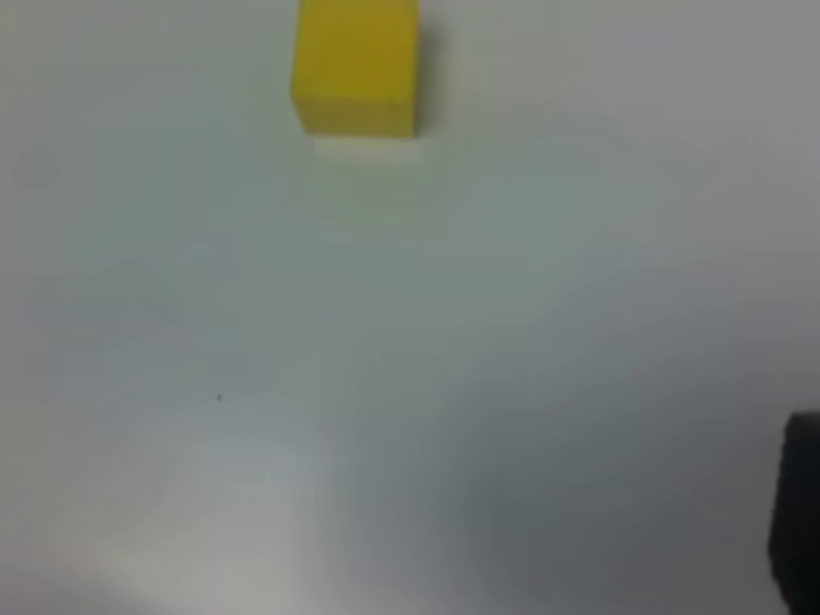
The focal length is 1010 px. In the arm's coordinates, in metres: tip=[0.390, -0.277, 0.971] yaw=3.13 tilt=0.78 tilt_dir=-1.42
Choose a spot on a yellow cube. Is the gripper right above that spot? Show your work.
Yellow cube: at (356, 60)
Going straight down, the gripper lands at: (409, 556)
Offset right in the image ~ -0.009 m
Offset up in the image ~ 0.151 m
Image right, in the arm's axes = (cos(yaw), sin(yaw)) = (cos(3.13), sin(3.13)) = (-1.000, 0.012)
Image up, in the arm's axes = (-sin(yaw), cos(yaw)) = (-0.012, -1.000)
Move = offset right * image right + offset up * image up = -0.009 * (-1.000, 0.012) + 0.151 * (-0.012, -1.000) = (0.007, -0.151) m
New position = tip + move = (0.390, -0.277) + (0.007, -0.151) = (0.397, -0.428) m
Distance to move = sqrt(0.007**2 + (-0.151)**2) = 0.151 m
Lined up (within 0.02 m)? 0.151 >= 0.02, so no
